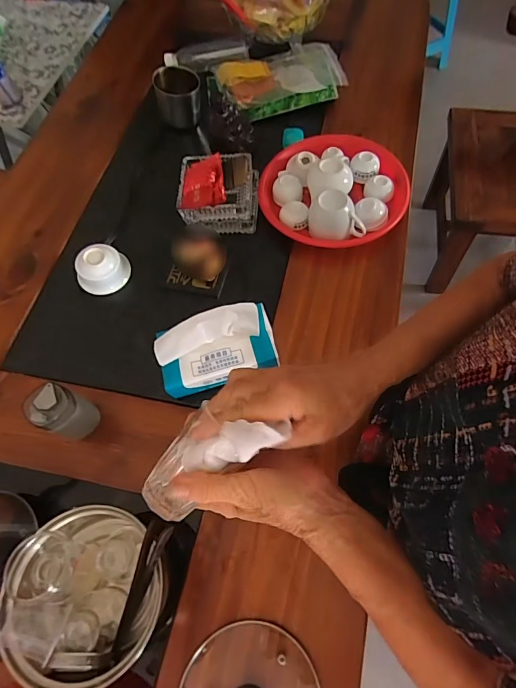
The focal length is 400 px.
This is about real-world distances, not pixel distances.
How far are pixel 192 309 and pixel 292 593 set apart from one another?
416 mm

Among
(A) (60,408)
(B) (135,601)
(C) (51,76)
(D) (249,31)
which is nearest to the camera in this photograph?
(B) (135,601)

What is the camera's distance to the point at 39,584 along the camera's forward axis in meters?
0.43

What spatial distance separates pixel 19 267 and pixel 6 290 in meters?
0.05

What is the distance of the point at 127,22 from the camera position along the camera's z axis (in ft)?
3.27

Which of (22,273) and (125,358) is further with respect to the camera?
(22,273)

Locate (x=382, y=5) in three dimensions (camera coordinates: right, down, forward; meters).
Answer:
(0.305, -0.813, 0.933)

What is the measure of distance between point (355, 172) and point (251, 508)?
0.61 meters

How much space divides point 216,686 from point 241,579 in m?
0.16

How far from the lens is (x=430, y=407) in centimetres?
32.9

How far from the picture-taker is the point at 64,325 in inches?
26.45

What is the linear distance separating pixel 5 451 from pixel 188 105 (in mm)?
685

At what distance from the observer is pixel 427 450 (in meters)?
0.32

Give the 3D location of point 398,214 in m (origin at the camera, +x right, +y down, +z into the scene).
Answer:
(0.237, -0.215, 0.643)

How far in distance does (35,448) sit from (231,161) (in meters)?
0.53

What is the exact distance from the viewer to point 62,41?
1263 mm

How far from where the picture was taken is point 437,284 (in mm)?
1323

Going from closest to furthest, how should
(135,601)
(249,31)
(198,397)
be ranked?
(135,601) → (198,397) → (249,31)

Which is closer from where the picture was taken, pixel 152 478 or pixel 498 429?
pixel 498 429

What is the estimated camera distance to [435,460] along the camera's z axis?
0.31 m

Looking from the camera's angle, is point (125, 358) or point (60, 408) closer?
point (60, 408)

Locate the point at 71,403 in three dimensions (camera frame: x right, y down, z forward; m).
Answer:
(-0.233, 0.076, 0.534)

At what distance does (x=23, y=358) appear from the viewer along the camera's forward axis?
25.83 inches
